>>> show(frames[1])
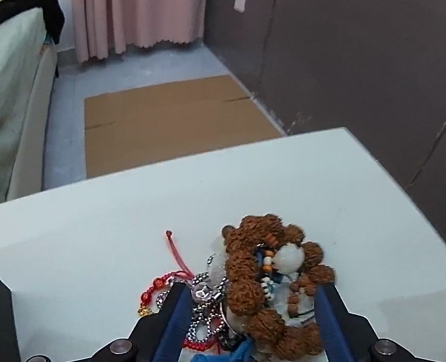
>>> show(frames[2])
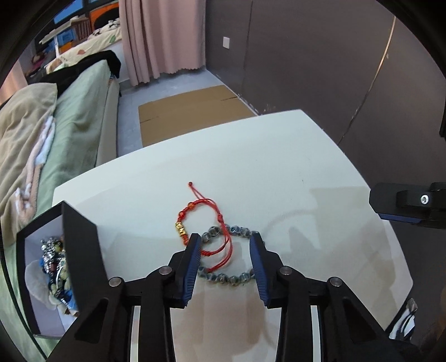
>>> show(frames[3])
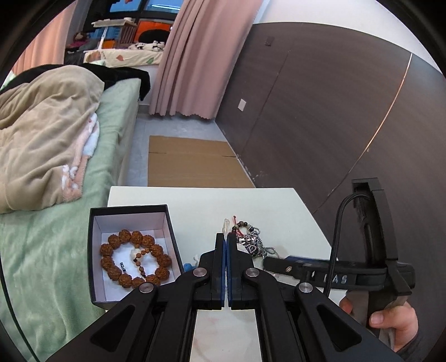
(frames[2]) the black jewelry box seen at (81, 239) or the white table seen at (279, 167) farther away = the white table
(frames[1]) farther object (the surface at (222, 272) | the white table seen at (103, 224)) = the white table seen at (103, 224)
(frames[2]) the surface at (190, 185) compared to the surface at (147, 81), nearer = the surface at (190, 185)
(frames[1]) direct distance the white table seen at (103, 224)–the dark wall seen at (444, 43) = 64.1 centimetres
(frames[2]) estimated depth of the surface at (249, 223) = 16.3 centimetres
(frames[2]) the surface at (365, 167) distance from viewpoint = 44.1 centimetres
